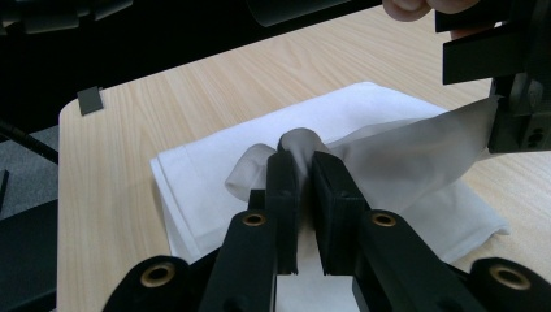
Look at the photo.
depth of the point at (270, 289)
49 millimetres
Say the depth of the point at (309, 34).
358 millimetres
the depth at the point at (63, 99)?
1153 millimetres
